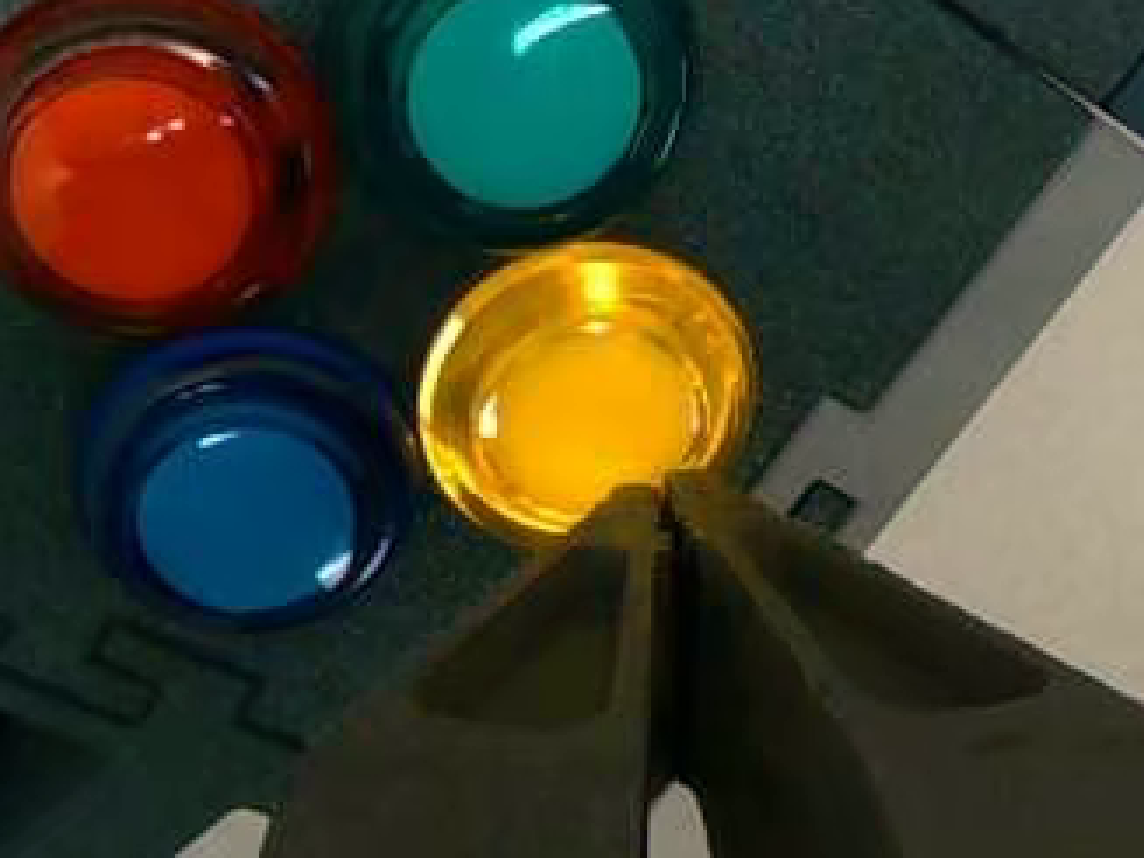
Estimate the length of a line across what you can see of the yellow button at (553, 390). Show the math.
Real size ≈ 3.3 cm
Edges: (422, 448), (733, 312)
Apparent size = √((733 - 422)² + (448 - 312)²) = 339 px
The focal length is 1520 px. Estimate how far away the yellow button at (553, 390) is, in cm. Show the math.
Depth = focal length · real size / apparent size = 1520 · 3.3 / 339 = 14.8 cm
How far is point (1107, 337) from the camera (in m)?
0.259
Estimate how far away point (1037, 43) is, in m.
0.142
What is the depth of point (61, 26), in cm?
12.5
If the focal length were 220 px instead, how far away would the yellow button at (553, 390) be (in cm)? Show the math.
Depth = focal length · real size / apparent size = 220 · 3.3 / 339 = 2.1 cm
